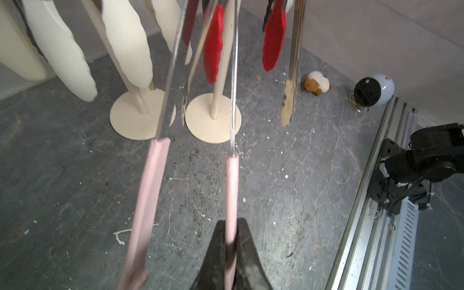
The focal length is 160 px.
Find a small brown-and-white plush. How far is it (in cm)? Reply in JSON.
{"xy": [316, 83], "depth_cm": 49.0}
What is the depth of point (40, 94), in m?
0.354
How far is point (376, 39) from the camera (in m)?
0.521
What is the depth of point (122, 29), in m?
0.157
